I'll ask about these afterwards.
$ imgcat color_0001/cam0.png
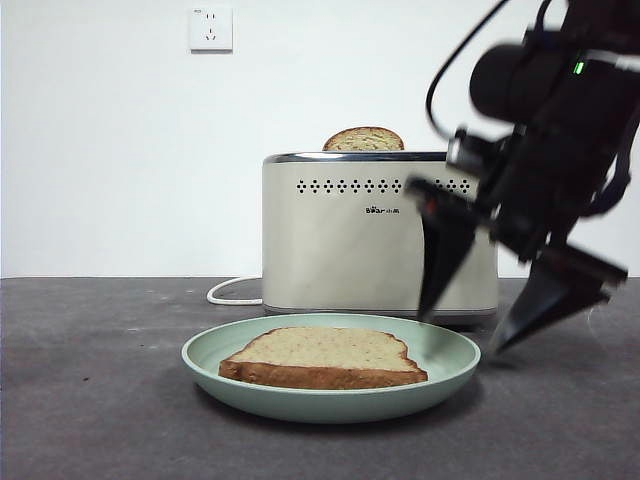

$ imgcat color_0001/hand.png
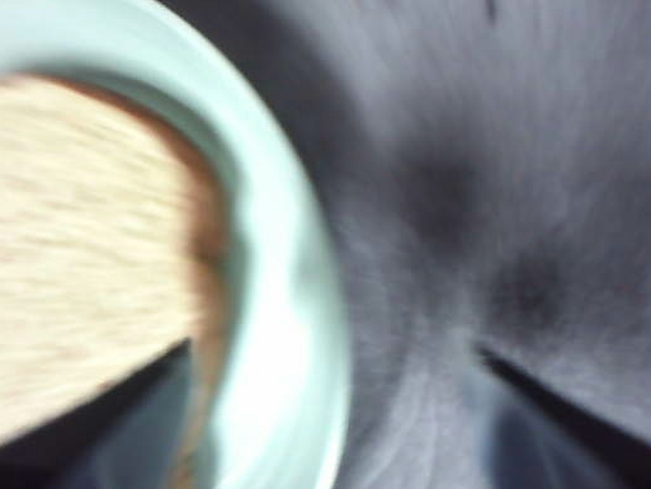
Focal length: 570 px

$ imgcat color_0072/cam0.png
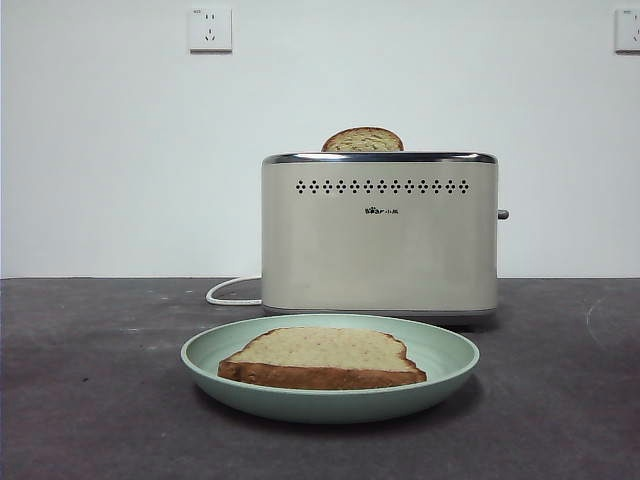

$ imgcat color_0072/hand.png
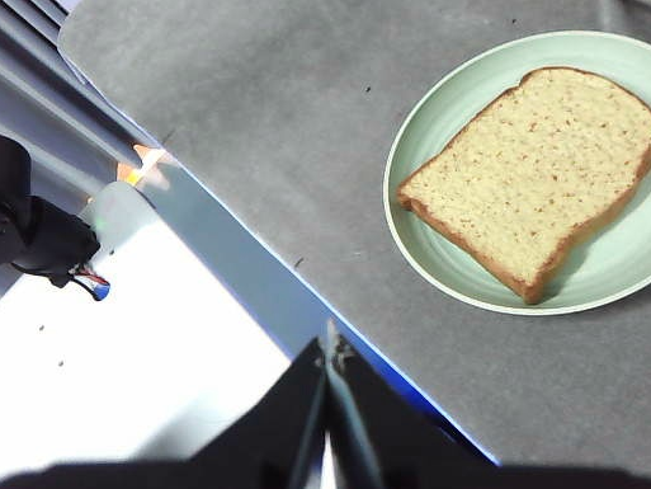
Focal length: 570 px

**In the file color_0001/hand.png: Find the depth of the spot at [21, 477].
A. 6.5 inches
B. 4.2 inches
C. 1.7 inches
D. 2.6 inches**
D.

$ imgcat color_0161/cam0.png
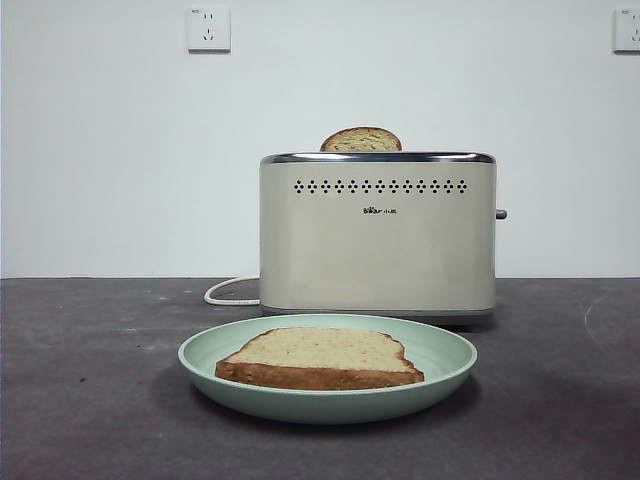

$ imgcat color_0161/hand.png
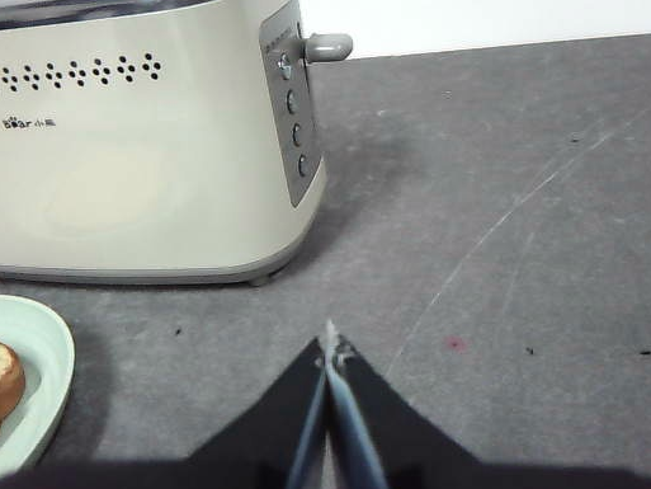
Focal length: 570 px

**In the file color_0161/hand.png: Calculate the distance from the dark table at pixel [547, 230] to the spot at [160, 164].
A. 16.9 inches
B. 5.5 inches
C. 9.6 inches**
C.

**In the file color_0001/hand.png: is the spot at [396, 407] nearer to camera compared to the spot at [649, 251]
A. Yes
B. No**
B.

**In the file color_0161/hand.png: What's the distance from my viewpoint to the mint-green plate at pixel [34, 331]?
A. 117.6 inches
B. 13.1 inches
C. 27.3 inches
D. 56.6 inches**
B.

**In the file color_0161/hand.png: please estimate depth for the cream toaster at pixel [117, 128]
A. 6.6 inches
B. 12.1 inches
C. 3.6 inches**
B.

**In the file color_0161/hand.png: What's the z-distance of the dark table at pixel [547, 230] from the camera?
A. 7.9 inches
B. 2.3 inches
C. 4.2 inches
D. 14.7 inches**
D.

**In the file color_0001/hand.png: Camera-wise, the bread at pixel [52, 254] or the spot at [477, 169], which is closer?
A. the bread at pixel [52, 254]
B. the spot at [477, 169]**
B.

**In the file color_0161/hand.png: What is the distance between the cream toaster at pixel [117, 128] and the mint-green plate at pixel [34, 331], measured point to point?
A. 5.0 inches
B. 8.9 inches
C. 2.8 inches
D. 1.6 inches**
A.

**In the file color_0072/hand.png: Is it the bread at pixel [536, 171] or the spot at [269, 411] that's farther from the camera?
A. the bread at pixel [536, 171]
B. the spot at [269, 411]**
A.

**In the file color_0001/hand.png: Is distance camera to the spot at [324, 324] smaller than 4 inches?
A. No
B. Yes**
A.

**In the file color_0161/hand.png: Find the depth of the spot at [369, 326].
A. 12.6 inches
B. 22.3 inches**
A.

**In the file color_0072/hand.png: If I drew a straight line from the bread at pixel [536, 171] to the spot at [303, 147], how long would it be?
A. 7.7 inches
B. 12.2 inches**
A.

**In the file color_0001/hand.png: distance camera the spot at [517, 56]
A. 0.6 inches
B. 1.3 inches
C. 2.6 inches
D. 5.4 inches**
D.

